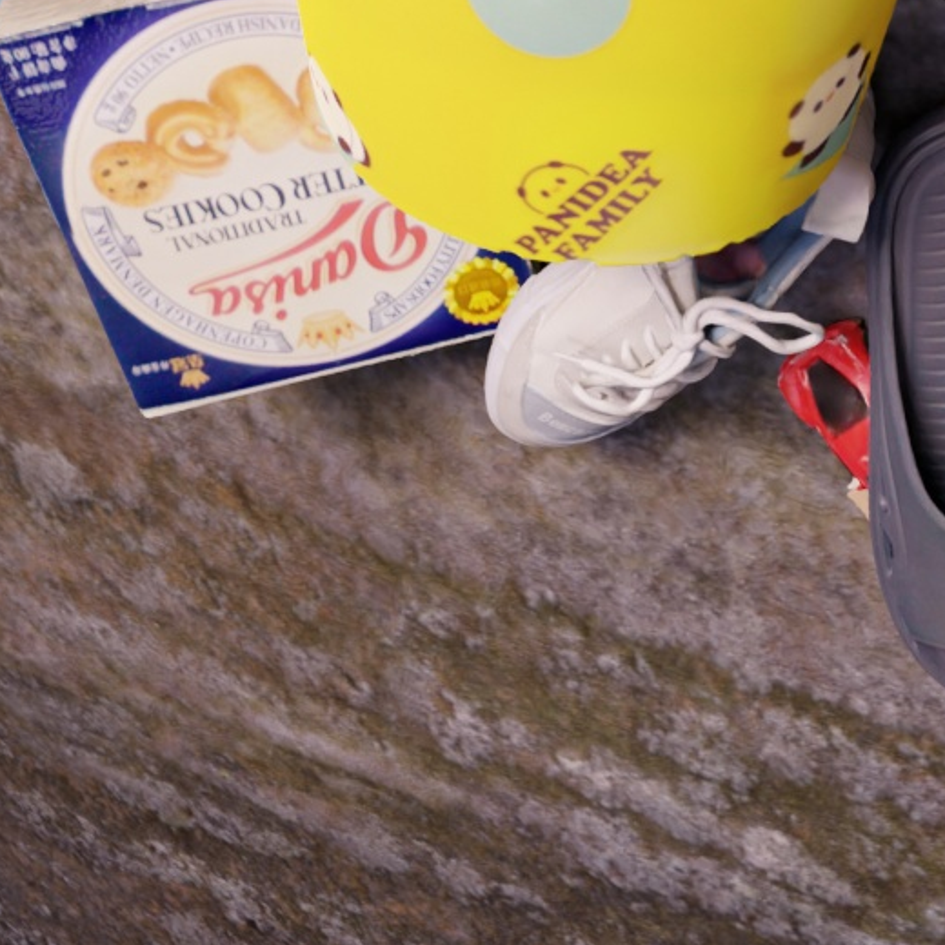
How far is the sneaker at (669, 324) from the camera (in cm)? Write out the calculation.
Edge pixels: (485, 402), (871, 201)
Physical size across the view ≈ 17.1 cm
Apparent size = sqrt((871 - 485)^2 + (402 - 201)^2) = 435 px
Focal length ≈ 1670 px
Depth = focal length * physical size / apparent size = 1670 * 17.1 / 435 = 65.6 cm
